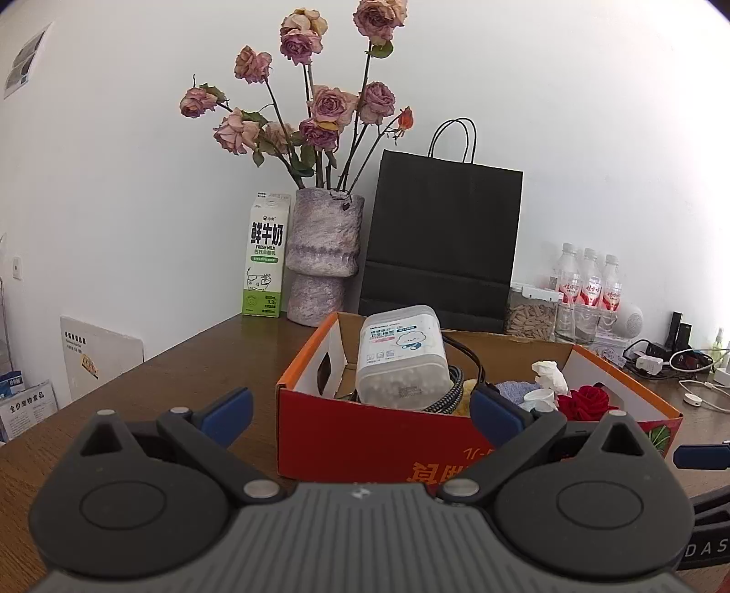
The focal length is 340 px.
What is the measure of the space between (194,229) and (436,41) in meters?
0.699

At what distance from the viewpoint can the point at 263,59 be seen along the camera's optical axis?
1.435 feet

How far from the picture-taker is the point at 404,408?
0.718 feet

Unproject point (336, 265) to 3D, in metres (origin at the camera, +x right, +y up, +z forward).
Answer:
(-0.043, 0.066, 0.570)

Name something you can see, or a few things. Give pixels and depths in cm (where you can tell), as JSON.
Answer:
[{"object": "clear cotton-swab tub", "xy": [402, 356]}, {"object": "black paper bag", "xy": [443, 247], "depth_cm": 55.2}, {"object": "milk carton", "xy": [267, 260], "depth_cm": 60.0}]

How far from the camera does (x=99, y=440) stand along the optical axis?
0.223ft

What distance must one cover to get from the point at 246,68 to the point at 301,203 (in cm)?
26.3

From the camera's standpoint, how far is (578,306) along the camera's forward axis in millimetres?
596

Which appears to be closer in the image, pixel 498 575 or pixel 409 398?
pixel 498 575

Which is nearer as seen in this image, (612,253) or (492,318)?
(492,318)

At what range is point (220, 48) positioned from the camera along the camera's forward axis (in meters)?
0.617

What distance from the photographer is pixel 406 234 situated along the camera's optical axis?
556 mm

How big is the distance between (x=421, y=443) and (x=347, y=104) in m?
0.469

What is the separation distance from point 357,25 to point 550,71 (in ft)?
1.688

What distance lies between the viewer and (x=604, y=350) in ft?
1.710

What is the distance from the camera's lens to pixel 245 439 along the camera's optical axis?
0.801ft

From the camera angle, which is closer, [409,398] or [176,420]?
[176,420]

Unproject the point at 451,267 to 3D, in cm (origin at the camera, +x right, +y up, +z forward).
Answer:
(14.9, 6.4, 55.4)
